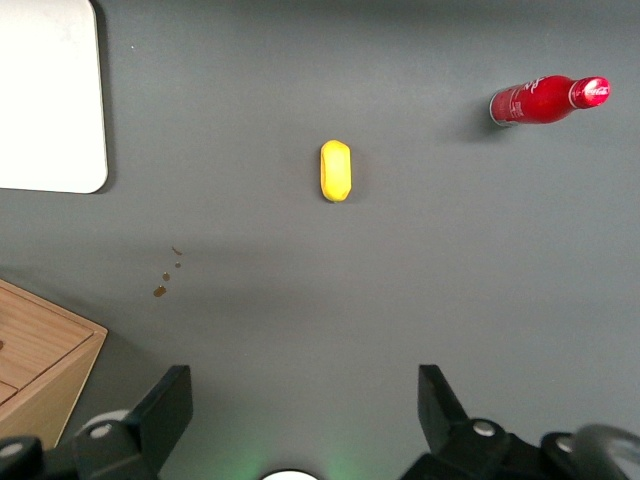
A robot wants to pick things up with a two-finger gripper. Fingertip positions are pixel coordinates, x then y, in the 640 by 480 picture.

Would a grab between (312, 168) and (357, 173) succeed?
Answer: Yes

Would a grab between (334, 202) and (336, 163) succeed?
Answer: No

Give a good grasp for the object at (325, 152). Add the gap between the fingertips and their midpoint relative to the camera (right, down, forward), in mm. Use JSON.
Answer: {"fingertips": [[314, 171], [356, 170]], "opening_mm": 59, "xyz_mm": [15, -97, 538]}

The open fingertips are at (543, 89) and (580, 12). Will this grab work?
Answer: No

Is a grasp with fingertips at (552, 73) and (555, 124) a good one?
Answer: No

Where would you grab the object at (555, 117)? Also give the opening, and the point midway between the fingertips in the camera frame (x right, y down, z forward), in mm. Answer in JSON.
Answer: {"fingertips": [[568, 70], [570, 121]], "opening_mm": 50, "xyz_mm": [247, -146, 386]}

